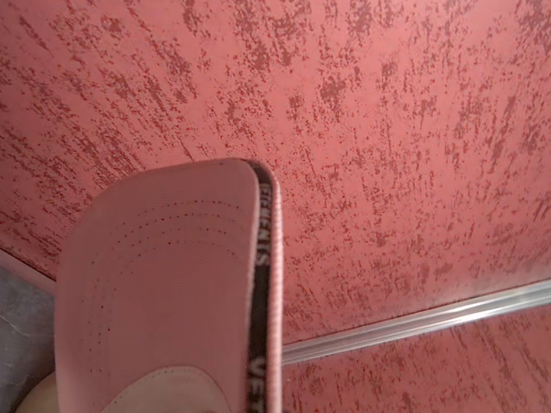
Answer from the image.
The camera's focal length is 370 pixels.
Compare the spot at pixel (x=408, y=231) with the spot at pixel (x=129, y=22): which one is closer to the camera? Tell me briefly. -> That's the spot at pixel (x=129, y=22).
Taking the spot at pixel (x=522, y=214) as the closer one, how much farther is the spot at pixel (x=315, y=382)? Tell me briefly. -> The gap is 0.277 m.
